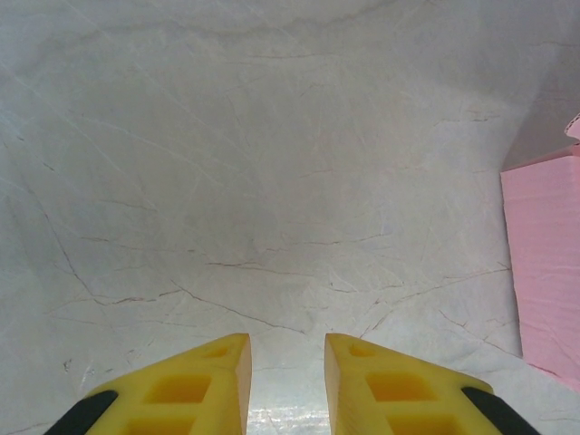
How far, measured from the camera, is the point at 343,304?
17.0 centimetres

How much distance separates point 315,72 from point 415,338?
0.139 m

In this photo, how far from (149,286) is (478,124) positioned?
0.182 metres

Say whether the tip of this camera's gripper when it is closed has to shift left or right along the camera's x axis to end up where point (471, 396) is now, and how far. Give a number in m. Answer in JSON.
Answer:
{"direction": "right", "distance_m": 0.031}

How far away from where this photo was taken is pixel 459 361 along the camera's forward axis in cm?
18.1

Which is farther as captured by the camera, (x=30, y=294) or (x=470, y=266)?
(x=470, y=266)

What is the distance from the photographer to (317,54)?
171 millimetres

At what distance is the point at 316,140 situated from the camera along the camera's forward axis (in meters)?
0.170

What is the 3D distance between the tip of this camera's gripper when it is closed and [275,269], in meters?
0.073

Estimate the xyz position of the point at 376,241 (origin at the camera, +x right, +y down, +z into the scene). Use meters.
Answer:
(0.045, 0.011, 0.174)

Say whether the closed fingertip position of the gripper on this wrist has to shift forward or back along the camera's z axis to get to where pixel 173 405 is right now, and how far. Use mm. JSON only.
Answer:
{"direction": "back", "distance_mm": 34}

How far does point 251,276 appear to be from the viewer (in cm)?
16.2

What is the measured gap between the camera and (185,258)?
157mm

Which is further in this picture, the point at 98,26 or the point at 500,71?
the point at 500,71

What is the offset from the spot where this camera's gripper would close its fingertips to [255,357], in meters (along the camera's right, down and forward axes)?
(-0.014, 0.028, 0.069)

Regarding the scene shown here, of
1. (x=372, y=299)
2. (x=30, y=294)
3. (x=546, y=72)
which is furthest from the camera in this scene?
(x=546, y=72)

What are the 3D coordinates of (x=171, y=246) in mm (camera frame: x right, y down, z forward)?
(-50, 12, 156)

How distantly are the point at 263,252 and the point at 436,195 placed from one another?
0.304 feet

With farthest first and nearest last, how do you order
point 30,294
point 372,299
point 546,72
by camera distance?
point 546,72 → point 372,299 → point 30,294

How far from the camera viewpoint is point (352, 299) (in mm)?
171

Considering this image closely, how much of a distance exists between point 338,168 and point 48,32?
0.139 m

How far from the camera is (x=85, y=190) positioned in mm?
150

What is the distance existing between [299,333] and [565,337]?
12.0 centimetres

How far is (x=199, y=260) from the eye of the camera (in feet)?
0.519

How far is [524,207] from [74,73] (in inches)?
8.52

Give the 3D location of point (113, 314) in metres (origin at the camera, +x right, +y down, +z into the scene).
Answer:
(-0.073, 0.041, 0.151)

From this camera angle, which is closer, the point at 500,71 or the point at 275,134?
the point at 275,134
